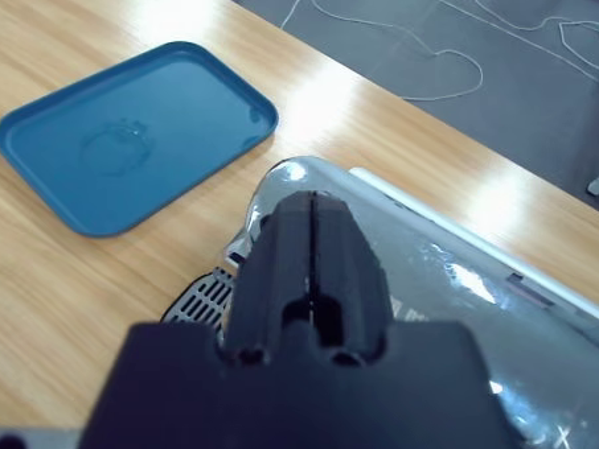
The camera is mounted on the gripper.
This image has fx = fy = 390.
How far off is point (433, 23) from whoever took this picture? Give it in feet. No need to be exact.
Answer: ~7 feet.
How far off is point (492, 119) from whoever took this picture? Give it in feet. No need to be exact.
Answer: ~6 feet.
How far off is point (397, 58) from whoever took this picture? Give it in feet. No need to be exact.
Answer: ~6 feet.
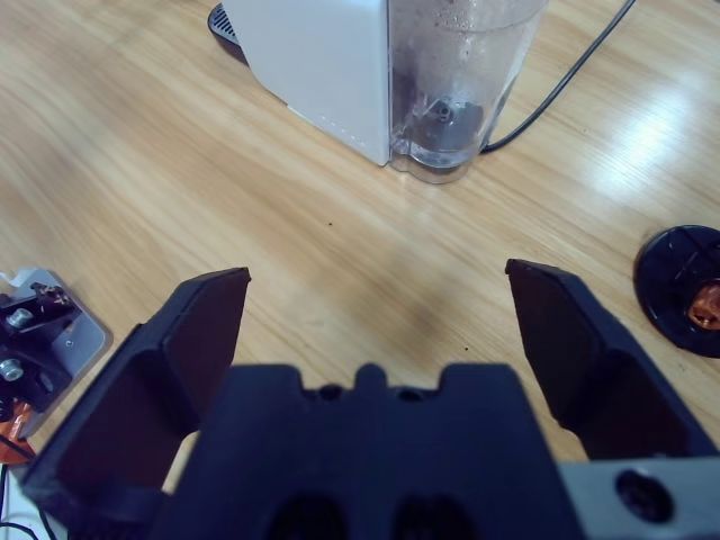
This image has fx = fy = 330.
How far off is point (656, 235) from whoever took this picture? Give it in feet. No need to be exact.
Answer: ~1 foot.
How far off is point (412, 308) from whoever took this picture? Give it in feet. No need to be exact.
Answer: ~1 foot.
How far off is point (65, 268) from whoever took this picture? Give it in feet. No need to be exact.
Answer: ~1 foot.
